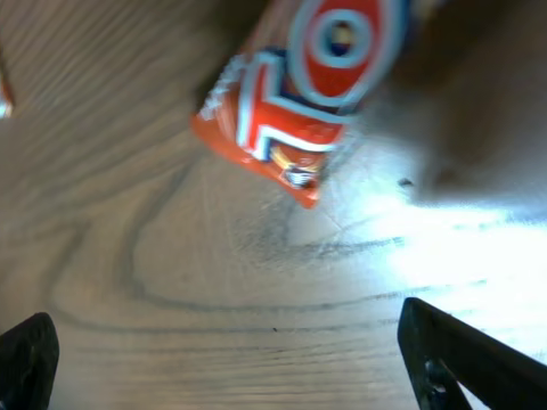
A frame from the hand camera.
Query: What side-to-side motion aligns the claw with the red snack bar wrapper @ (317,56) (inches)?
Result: 0.9 in right
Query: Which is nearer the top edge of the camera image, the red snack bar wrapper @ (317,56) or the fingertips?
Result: the red snack bar wrapper @ (317,56)
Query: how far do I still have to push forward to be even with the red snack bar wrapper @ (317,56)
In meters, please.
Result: 0.024 m
